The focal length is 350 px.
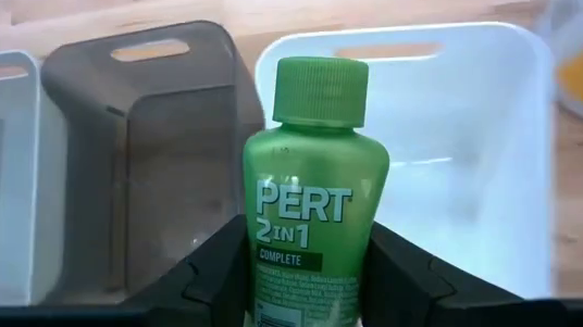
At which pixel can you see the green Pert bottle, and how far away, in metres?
(310, 186), 0.080 metres

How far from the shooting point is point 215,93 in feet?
0.92

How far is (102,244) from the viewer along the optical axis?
26.3 cm

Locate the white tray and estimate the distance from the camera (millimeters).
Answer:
(468, 142), 236 millimeters

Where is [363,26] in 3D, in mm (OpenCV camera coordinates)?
(52, -100, 265)

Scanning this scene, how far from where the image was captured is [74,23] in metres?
0.32

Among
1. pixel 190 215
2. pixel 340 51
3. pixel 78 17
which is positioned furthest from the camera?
pixel 78 17

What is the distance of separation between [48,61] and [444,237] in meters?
0.28

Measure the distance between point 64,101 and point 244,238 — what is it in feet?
0.72

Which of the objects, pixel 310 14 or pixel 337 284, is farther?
pixel 310 14

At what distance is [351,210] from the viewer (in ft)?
0.27

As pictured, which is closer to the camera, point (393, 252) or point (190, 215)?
point (393, 252)

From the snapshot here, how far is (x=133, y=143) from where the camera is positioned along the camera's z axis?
0.29 m

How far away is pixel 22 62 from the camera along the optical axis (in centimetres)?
23.7

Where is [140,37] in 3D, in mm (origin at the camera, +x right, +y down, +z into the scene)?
(-94, -79, 218)

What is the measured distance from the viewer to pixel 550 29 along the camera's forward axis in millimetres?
225

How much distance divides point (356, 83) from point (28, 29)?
389mm

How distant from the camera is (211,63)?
243 millimetres

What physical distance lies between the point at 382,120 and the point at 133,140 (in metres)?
0.20
